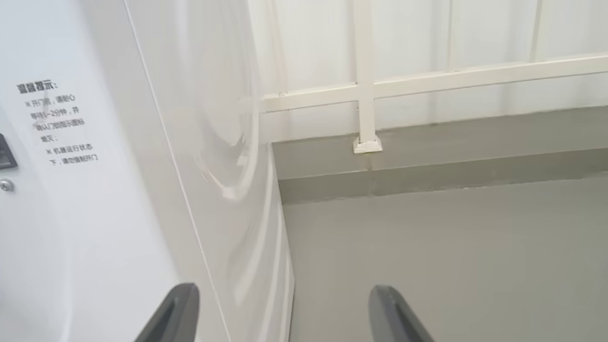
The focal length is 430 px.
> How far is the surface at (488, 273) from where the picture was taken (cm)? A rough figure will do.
Estimated at 80 centimetres.
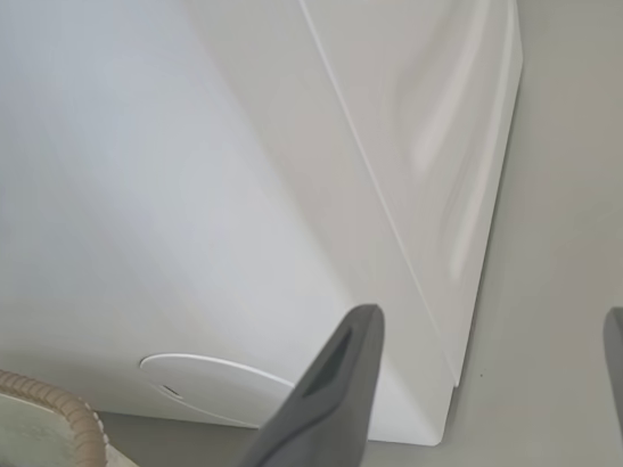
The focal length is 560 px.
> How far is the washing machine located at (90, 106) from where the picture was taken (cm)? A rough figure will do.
Estimated at 18 centimetres.
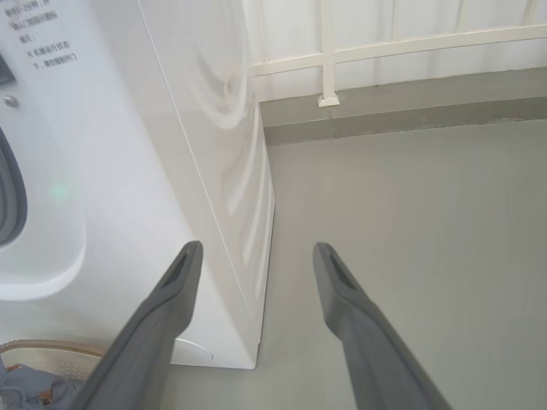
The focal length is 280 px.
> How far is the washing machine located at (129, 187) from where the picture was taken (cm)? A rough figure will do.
Estimated at 20 centimetres.
